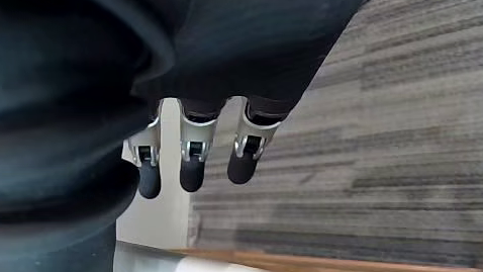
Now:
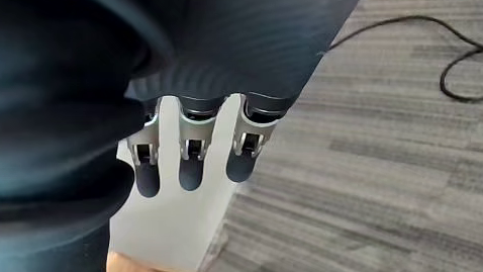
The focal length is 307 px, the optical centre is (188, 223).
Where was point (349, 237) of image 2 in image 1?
[299, 172]
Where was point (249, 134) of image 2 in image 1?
on the gripper
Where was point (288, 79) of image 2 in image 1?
on the gripper
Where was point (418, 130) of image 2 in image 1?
hidden
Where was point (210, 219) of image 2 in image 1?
[178, 208]
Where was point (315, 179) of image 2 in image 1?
hidden
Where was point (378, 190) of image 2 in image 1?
[308, 121]
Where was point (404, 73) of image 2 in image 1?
hidden
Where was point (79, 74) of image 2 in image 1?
on the gripper
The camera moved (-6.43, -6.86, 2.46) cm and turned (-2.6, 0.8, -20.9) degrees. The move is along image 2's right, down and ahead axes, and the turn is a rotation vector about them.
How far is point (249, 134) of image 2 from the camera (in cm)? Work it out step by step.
Match in image 1: it moves with the camera, so can't triangulate
Estimated depth ≈ 14.7 cm
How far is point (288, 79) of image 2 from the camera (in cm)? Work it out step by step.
Match in image 1: it moves with the camera, so can't triangulate
Estimated depth ≈ 7.7 cm
